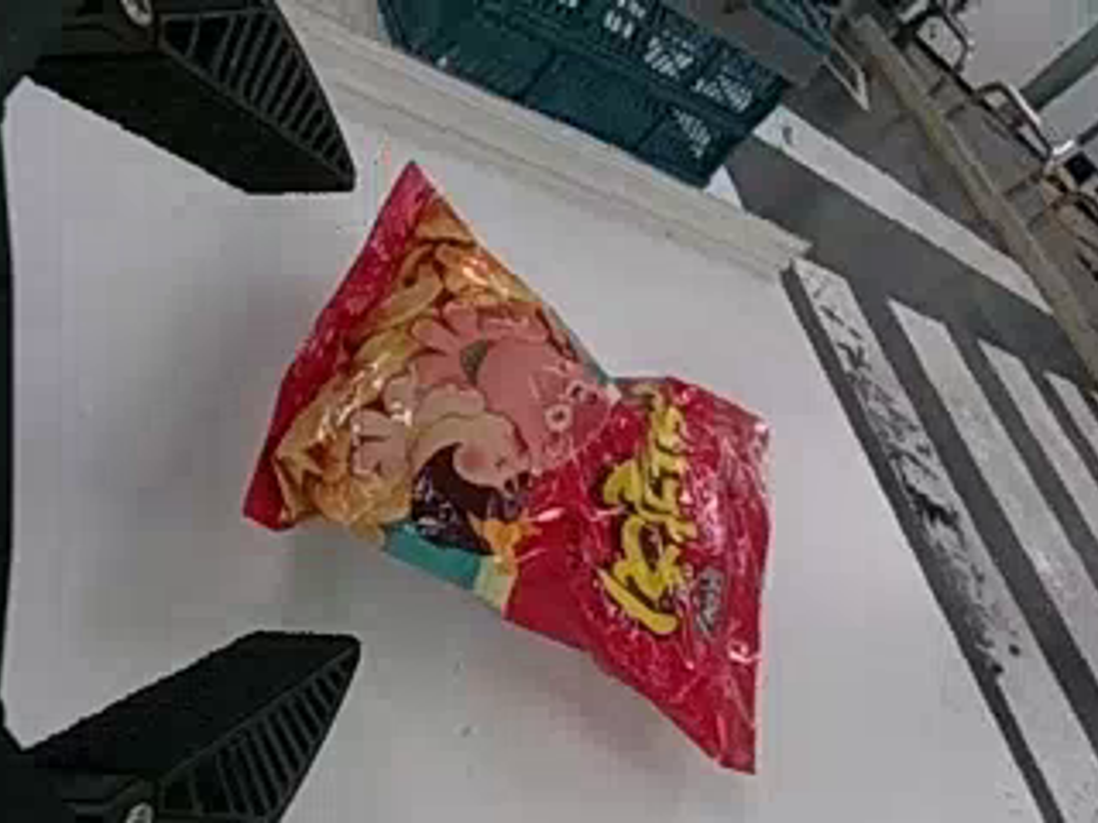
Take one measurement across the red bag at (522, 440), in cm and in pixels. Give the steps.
Physical span ~ 21.3 cm
Endpoints: (313, 331), (763, 566)
Span in pixels = sqrt((763 - 313)**2 + (566 - 331)**2) = 508 px
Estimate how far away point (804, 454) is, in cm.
52.9
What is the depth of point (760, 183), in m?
3.132
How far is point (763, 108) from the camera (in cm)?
62.0
